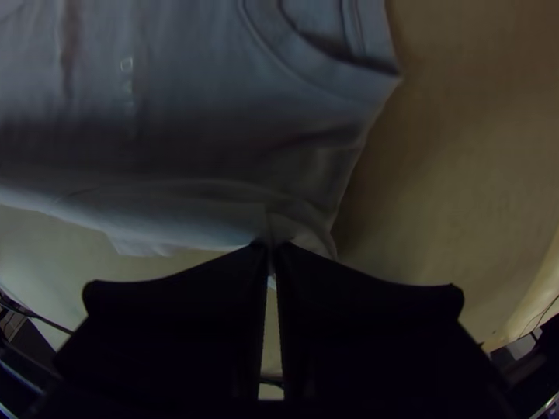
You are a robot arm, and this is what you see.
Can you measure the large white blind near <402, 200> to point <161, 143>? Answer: Not in the image
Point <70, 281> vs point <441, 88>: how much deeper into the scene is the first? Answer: 3.7 inches
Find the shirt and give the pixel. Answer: <196, 116>
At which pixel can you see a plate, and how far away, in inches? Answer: Not in frame
